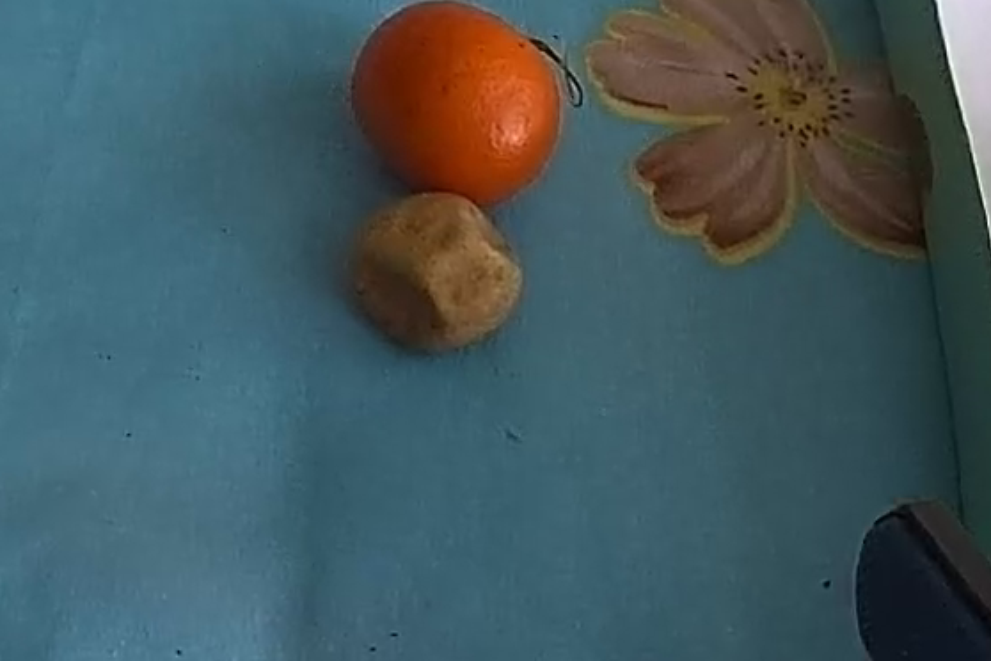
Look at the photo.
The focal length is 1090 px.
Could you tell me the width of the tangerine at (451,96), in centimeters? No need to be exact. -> It's about 3 centimeters across.
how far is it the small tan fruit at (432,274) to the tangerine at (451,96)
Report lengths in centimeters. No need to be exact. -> Approximately 3 centimeters.
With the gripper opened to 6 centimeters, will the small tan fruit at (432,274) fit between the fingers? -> Yes
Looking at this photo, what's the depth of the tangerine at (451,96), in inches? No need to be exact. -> That's 7 inches.
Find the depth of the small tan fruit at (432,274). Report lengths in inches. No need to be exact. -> Its depth is about 6 inches.
